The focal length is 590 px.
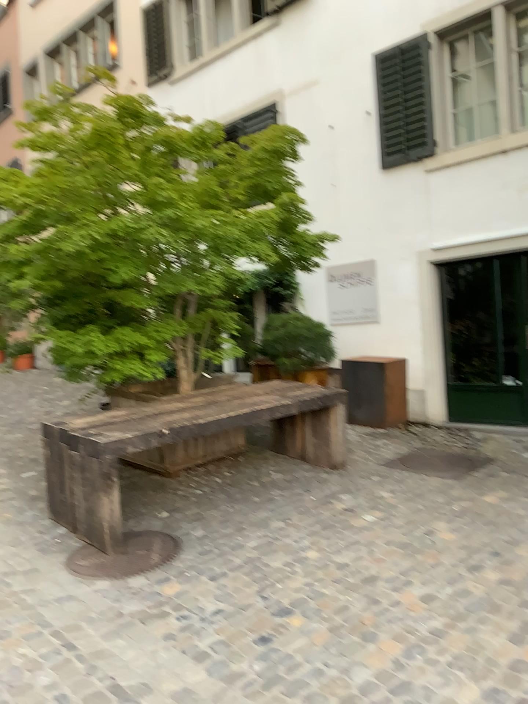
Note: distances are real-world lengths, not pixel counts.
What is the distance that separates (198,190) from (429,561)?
10.2ft

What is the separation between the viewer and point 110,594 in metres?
3.23

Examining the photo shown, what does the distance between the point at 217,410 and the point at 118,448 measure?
0.97 metres

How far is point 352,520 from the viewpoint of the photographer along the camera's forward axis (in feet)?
13.6

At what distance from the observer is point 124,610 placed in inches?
120

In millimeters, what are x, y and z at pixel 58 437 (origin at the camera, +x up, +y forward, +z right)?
(-623, 4188, -1479)

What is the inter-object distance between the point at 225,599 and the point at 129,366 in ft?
7.35

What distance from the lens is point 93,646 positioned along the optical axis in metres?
2.72

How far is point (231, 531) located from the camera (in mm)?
4023

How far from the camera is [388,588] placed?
315cm

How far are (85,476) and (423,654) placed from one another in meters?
2.39

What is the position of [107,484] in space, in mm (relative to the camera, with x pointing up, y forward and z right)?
(-869, 3807, -1023)

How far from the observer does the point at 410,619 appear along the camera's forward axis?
9.36 feet

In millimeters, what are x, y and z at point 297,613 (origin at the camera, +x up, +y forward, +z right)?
(-1323, 2949, 160)

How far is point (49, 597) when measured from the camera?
10.6 feet

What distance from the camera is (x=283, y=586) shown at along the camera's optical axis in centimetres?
324

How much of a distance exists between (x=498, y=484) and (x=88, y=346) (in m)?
3.46
